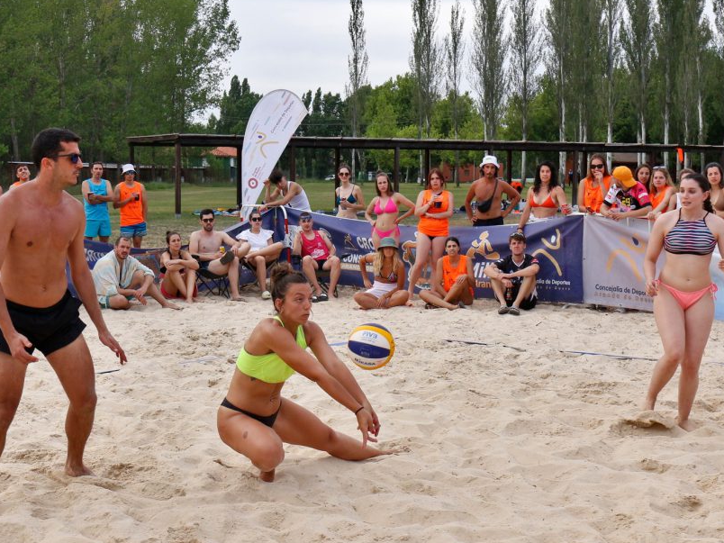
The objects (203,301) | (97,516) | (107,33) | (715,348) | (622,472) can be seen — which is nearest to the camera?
(97,516)

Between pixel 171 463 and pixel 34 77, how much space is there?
36.6 m

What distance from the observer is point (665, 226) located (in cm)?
542

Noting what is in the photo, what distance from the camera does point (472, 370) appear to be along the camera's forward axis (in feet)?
21.8

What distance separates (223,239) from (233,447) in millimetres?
6692

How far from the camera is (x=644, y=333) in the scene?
833 centimetres

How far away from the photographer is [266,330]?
13.5 feet

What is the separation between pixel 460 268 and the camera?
387 inches

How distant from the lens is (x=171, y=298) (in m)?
10.3

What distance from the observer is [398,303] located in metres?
9.85

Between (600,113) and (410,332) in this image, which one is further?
(600,113)

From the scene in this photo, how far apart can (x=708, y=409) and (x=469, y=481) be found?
2.24 m

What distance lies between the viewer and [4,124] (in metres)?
37.6

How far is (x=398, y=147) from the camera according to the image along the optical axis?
22907mm

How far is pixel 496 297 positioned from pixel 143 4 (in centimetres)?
4416

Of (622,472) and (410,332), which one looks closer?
(622,472)

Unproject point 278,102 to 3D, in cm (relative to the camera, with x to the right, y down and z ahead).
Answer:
(-138, -280, 1390)

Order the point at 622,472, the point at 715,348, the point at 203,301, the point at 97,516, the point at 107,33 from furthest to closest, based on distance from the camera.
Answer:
the point at 107,33
the point at 203,301
the point at 715,348
the point at 622,472
the point at 97,516

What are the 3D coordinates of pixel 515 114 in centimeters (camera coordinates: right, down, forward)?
(1002, -1025, 5577)

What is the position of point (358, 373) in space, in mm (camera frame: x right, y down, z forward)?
(-26, 786, 6527)

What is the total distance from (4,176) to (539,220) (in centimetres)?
3706

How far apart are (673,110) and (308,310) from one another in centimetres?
4398

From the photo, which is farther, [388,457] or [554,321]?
[554,321]
